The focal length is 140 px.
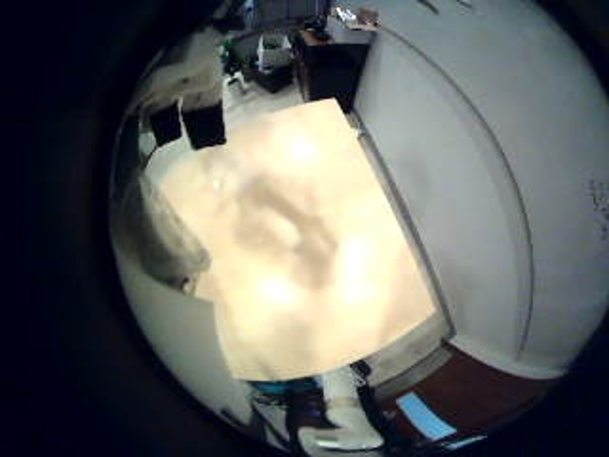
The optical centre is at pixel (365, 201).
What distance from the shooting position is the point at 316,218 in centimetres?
32.2

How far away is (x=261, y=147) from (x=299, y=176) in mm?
147

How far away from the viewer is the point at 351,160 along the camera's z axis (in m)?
0.378

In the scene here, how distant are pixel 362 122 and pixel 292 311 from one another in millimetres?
1361

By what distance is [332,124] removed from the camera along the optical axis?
0.390m

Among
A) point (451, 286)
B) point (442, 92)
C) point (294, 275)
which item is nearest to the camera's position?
point (294, 275)

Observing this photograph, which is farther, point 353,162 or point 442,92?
point 442,92

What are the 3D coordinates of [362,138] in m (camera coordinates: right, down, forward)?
(-0.025, -0.583, 1.248)

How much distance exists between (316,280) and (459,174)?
2.313 ft

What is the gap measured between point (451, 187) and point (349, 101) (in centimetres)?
114.5

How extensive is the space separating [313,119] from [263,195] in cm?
26.2

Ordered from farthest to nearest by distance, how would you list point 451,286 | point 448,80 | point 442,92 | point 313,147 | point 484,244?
point 451,286, point 484,244, point 442,92, point 448,80, point 313,147

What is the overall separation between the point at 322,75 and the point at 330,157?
2.993ft

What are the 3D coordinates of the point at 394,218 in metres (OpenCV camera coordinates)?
(0.079, 0.044, 0.372)

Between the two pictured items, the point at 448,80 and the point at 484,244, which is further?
the point at 484,244

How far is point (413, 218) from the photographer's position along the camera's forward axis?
3.413 ft

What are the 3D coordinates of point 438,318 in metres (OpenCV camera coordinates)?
(0.677, 1.085, 0.976)

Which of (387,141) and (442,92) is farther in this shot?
(387,141)

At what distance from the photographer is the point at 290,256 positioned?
0.287m

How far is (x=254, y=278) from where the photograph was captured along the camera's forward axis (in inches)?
9.83

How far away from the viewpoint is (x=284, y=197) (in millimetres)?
313

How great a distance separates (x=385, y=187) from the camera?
3.815ft

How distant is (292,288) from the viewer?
270 mm
